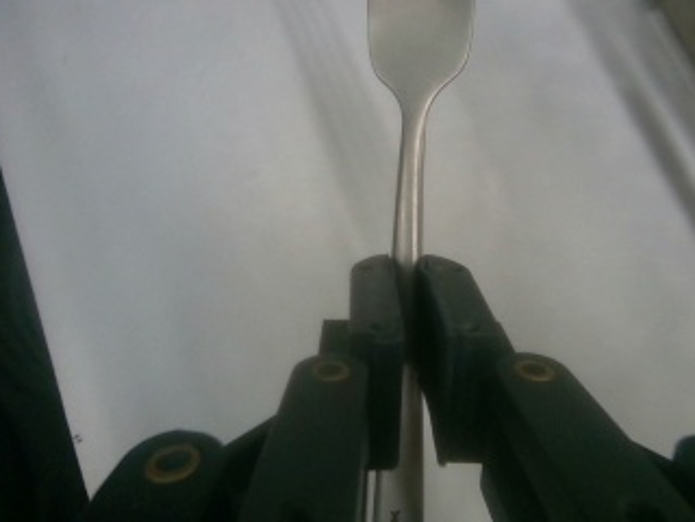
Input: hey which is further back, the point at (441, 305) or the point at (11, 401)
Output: point at (11, 401)
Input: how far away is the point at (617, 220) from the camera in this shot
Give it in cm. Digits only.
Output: 15.2
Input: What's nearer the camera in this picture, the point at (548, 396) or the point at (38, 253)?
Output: point at (548, 396)
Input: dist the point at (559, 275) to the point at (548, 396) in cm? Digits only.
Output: 9.9
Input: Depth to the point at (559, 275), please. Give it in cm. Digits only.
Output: 15.2
